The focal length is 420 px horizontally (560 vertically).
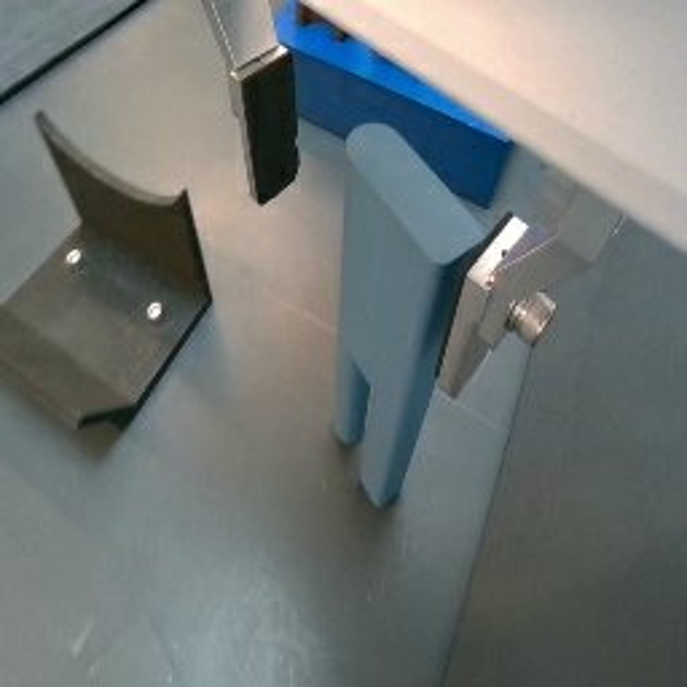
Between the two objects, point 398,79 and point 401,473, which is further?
point 398,79

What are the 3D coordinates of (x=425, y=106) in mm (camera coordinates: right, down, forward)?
(71, -140, 328)

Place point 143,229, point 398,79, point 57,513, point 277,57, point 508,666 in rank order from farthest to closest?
point 398,79 > point 143,229 > point 57,513 > point 508,666 > point 277,57

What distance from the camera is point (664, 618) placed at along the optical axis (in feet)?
0.50

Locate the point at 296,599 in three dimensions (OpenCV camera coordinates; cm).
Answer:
(-2.0, 10.0, 21.6)

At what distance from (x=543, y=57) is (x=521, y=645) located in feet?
0.60

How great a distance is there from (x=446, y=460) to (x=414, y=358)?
12.4cm

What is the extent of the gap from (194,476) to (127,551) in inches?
1.74

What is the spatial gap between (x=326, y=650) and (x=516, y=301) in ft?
0.55

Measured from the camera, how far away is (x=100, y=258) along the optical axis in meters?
0.30

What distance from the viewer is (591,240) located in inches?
3.36

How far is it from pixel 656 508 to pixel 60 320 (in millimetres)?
342

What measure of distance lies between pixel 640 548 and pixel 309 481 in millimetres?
158

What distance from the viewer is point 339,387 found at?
22.5 cm

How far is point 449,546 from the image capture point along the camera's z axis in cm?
23.0

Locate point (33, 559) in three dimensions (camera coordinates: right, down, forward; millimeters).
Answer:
(-161, 86, 220)

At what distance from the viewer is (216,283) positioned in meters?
0.31

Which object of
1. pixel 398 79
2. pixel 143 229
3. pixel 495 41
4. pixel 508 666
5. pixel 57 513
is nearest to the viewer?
pixel 495 41

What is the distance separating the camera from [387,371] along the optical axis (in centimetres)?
16.5

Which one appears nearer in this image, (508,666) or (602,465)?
(508,666)

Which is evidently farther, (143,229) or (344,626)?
(143,229)

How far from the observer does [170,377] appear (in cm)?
27.0

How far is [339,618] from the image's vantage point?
213mm
